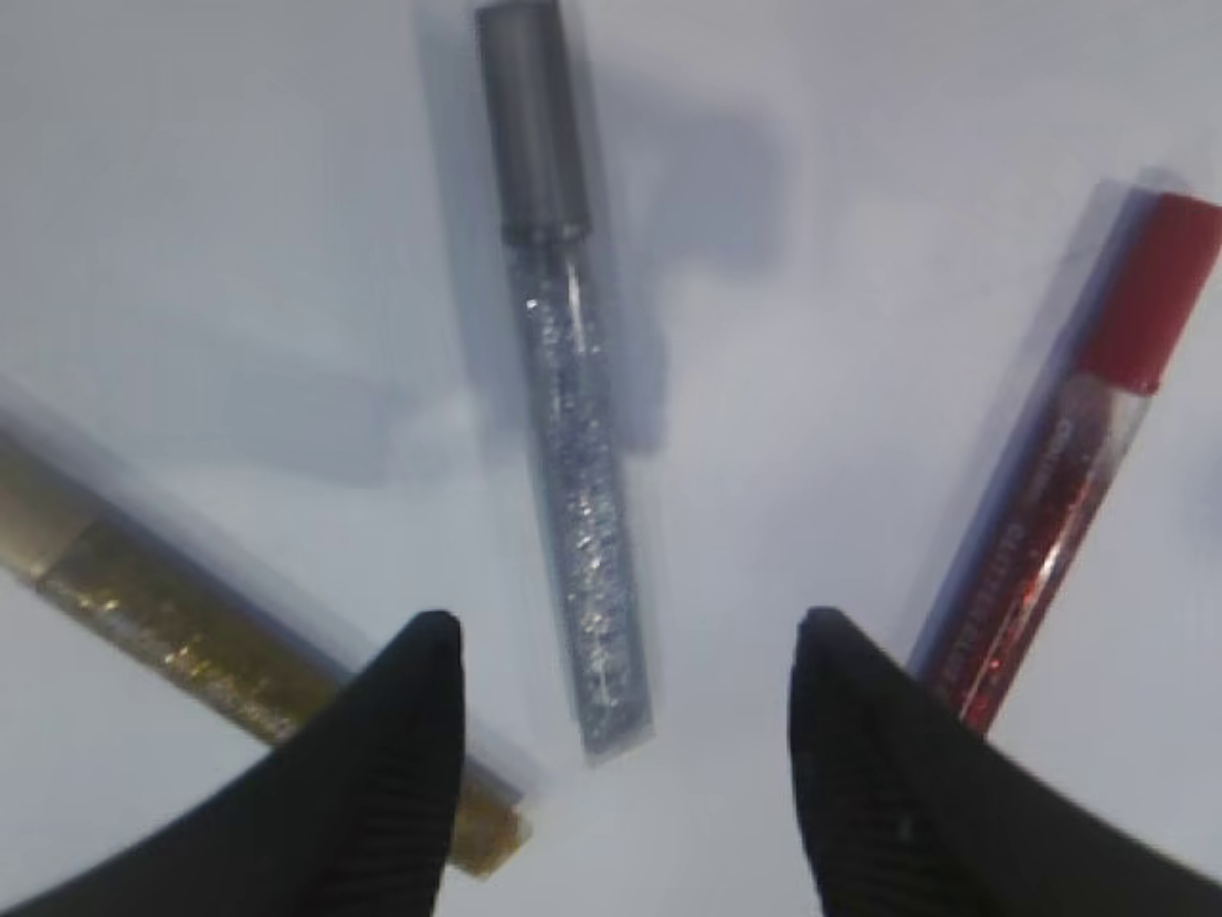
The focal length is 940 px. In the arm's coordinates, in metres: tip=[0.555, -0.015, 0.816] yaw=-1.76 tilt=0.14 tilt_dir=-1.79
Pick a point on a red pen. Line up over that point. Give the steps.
Red pen: at (1070, 476)
Where the gripper would land: (591, 523)
Error right in the image ~ 0.088 m
Error up in the image ~ 0.004 m
Image right, in the arm's axes = (cos(yaw), sin(yaw)) = (cos(-1.76), sin(-1.76)) = (-0.188, -0.982)
Image up, in the arm's axes = (-sin(yaw), cos(yaw)) = (0.982, -0.188)
Move = error right * image right + error up * image up = 0.088 * (-0.188, -0.982) + 0.004 * (0.982, -0.188) = (-0.013, -0.087) m
Target = tip + move = (0.555, -0.015) + (-0.013, -0.087) = (0.542, -0.102) m
Length of the move = sqrt((-0.013)**2 + (-0.087)**2) = 0.088 m
Lined up before moving (within 0.02 m)? 0.088 >= 0.02, so no
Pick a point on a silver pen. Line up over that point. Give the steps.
Silver pen: at (573, 440)
Where the gripper would land: (591, 523)
Error right in the image ~ -0.003 m
Error up in the image ~ 0.015 m
Image right, in the arm's axes = (cos(yaw), sin(yaw)) = (cos(-1.76), sin(-1.76)) = (-0.188, -0.982)
Image up, in the arm's axes = (-sin(yaw), cos(yaw)) = (0.982, -0.188)
Move = error right * image right + error up * image up = -0.003 * (-0.188, -0.982) + 0.015 * (0.982, -0.188) = (0.015, 0.000) m
Target = tip + move = (0.555, -0.015) + (0.015, 0.000) = (0.570, -0.015) m
Length of the move = sqrt(0.015**2 + 0.000**2) = 0.015 m
Lined up before moving (within 0.02 m)? 0.015 < 0.02, so yes
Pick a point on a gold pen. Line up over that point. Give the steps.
Gold pen: at (172, 610)
Where the gripper would land: (591, 523)
Error right in the image ~ -0.067 m
Error up in the image ~ -0.008 m
Image right, in the arm's axes = (cos(yaw), sin(yaw)) = (cos(-1.76), sin(-1.76)) = (-0.188, -0.982)
Image up, in the arm's axes = (-sin(yaw), cos(yaw)) = (0.982, -0.188)
Move = error right * image right + error up * image up = -0.067 * (-0.188, -0.982) + (-0.008) * (0.982, -0.188) = (0.005, 0.067) m
Target = tip + move = (0.555, -0.015) + (0.005, 0.067) = (0.560, 0.052) m
Length of the move = sqrt(0.005**2 + 0.067**2) = 0.067 m
Lined up before moving (within 0.02 m)? 0.067 >= 0.02, so no
